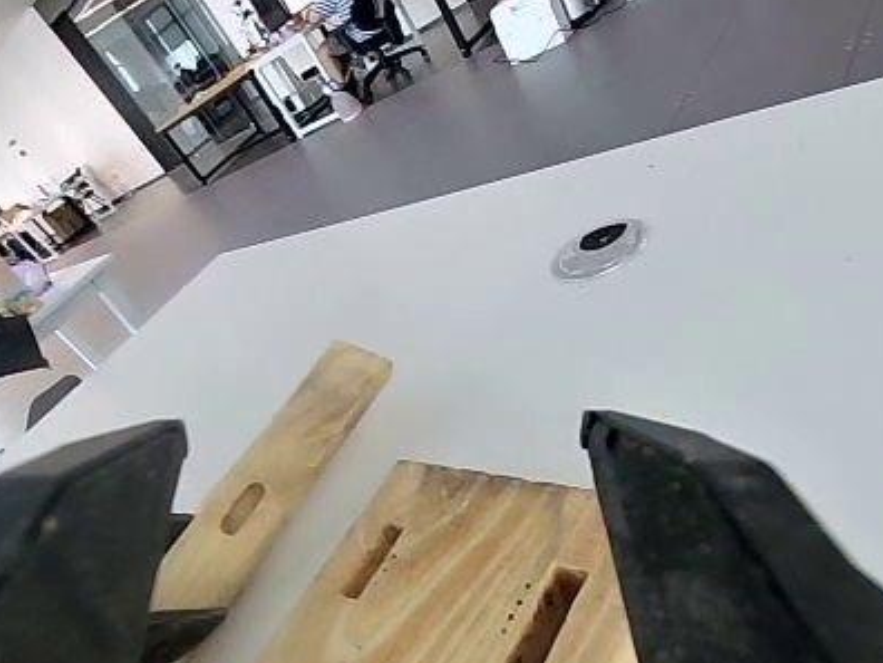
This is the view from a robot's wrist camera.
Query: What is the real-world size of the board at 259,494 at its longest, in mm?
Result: 178 mm
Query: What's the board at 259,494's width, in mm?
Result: 41 mm
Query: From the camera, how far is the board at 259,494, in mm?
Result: 365 mm
